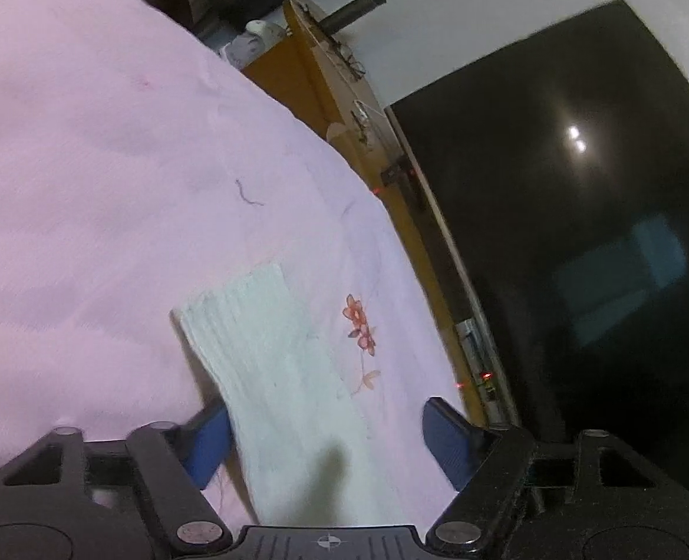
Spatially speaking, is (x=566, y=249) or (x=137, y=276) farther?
(x=566, y=249)

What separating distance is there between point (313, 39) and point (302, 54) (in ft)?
0.351

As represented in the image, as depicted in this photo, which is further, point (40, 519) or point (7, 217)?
point (7, 217)

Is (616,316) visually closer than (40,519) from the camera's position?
No

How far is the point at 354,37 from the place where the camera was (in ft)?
4.498

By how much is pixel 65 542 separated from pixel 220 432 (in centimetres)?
7.8

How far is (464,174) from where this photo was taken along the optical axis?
2.950ft

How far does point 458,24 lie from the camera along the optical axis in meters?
1.212

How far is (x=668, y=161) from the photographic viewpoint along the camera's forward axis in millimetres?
697

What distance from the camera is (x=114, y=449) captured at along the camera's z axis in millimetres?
83

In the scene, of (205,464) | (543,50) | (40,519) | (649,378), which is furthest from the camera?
(543,50)

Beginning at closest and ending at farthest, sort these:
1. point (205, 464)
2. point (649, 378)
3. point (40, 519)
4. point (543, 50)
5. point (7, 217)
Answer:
point (40, 519) < point (7, 217) < point (205, 464) < point (649, 378) < point (543, 50)

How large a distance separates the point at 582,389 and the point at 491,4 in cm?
118.2

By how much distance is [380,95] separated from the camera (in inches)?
51.39

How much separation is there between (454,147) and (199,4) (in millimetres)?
1294

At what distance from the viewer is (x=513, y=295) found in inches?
33.00

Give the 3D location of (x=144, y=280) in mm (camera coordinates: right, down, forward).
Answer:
(-62, 0, 127)

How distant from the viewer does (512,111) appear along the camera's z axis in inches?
33.71

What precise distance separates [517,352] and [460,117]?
0.519m

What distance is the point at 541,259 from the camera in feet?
2.686

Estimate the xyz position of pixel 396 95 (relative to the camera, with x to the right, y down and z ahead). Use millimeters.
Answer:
(163, -575, 1279)

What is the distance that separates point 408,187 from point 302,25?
51.7 centimetres

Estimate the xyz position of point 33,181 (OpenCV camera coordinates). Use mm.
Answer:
(-85, -28, 97)
